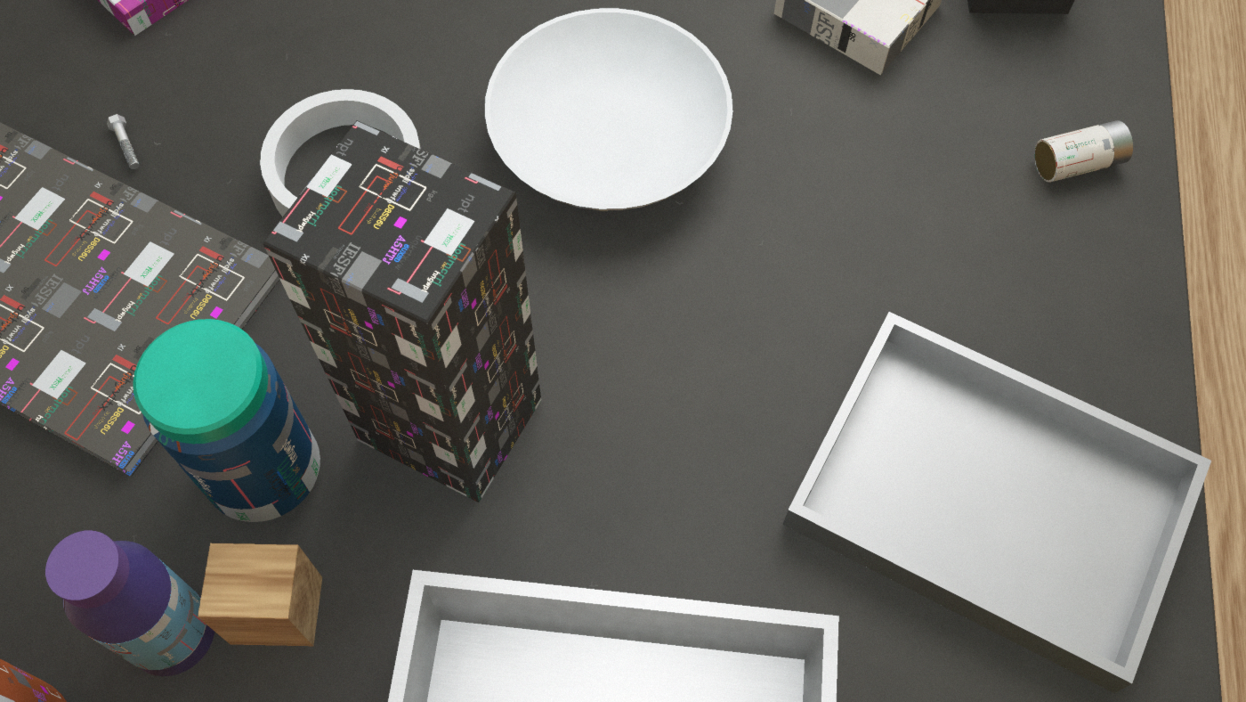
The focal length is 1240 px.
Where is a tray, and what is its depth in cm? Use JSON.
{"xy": [1002, 501], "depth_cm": 65.6}
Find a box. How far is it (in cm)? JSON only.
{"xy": [415, 305], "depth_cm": 47.5}
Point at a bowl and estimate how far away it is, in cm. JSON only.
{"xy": [608, 109], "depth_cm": 76.6}
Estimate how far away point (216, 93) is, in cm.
77.4
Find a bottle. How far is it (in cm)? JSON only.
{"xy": [129, 602], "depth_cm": 53.6}
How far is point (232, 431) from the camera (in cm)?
55.6
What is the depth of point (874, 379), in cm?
68.7
